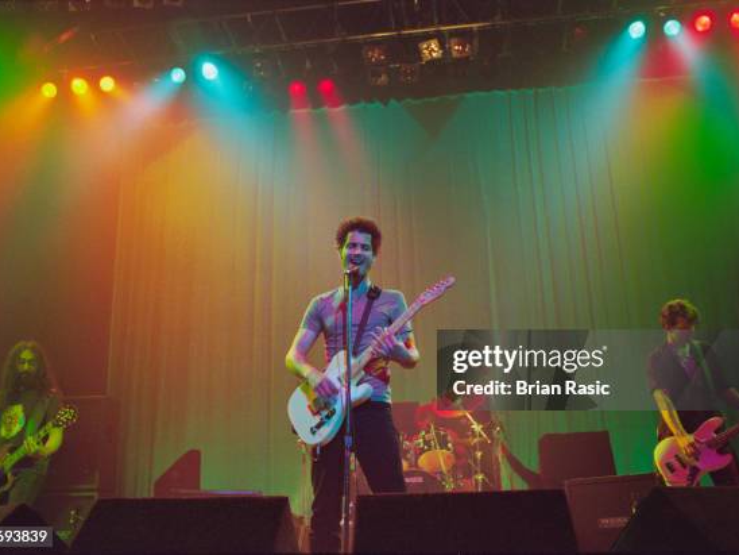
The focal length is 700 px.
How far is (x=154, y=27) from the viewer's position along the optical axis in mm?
7151

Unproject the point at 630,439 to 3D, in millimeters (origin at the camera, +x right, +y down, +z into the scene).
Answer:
(2726, 1691, 7324)

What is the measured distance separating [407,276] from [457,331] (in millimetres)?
866

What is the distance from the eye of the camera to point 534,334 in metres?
7.71

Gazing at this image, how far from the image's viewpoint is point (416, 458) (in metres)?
6.47

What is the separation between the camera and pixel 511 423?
24.4 ft

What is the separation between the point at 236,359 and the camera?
315 inches

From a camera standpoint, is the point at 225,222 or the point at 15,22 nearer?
the point at 15,22

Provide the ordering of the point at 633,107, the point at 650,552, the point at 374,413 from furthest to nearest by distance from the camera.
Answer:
the point at 633,107 → the point at 374,413 → the point at 650,552

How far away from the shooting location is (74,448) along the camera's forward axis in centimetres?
735

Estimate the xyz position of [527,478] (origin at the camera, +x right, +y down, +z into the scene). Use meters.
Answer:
(1.63, 2.07, 7.20)

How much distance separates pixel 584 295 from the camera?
779 centimetres

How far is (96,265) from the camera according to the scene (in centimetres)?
848

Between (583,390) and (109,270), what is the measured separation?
5.69m

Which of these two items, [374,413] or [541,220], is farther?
[541,220]

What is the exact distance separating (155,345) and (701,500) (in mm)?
6704

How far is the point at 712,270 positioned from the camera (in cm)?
763

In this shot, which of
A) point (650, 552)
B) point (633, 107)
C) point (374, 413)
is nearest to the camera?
point (650, 552)

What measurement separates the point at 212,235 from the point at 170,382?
1.81m

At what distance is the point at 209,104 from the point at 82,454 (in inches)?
171

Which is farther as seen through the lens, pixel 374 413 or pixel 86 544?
pixel 374 413

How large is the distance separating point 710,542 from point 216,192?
23.5 feet

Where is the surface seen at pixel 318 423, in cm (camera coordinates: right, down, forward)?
(-26, 75, 361)
